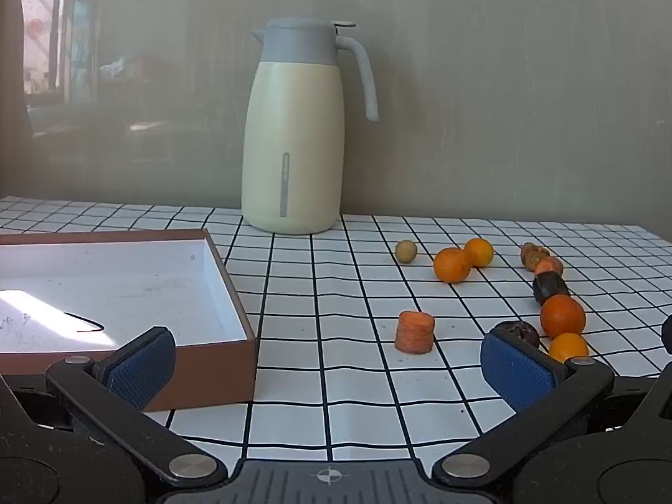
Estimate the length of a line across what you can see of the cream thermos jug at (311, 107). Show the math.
Real size ≈ 26.7 cm
Endpoints: (303, 233), (318, 20)
Size in pixels = √((318 − 303)² + (233 − 20)²) = 214 px
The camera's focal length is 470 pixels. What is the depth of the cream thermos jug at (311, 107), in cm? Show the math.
Distance = focal length × real size / size in pixels = 470 × 26.7 / 214 = 58.6 cm
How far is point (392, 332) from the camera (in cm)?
37.3
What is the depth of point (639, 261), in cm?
56.1
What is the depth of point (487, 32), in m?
0.659
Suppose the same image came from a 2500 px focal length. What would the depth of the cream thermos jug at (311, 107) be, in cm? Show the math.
Distance = focal length × real size / size in pixels = 2500 × 26.7 / 214 = 311.9 cm
